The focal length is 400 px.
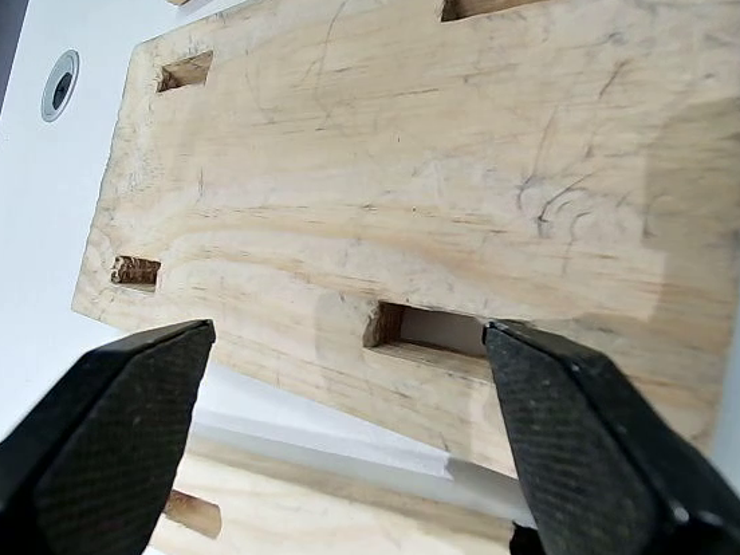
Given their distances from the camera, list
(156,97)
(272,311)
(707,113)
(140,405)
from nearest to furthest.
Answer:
(140,405), (707,113), (272,311), (156,97)

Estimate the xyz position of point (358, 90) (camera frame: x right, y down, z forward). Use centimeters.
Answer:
(-0.4, -5.6, 12.9)

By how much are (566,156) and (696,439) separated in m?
0.065

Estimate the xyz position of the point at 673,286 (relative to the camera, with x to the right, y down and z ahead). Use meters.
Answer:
(0.059, 0.002, 0.081)

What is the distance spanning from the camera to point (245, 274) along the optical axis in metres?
0.137

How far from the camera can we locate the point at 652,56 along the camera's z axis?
0.098 m

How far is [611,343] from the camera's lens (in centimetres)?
8.4

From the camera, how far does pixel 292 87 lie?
0.467ft

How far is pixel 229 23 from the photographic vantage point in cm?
17.4

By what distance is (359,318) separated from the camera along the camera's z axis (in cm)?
11.2

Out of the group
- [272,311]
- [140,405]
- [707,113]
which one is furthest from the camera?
[272,311]

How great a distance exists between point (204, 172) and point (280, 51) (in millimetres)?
52

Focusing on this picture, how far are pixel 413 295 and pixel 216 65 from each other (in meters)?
0.133

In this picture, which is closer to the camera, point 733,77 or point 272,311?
point 733,77

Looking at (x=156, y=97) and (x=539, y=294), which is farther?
(x=156, y=97)

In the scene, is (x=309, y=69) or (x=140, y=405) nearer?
(x=140, y=405)

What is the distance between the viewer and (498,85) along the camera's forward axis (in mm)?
116

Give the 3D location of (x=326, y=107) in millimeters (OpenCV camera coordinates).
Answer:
(-14, -53, 132)

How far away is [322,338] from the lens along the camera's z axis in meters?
0.116

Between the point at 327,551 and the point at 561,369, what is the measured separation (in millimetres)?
92

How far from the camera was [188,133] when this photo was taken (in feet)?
0.557

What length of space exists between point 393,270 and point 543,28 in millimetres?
72
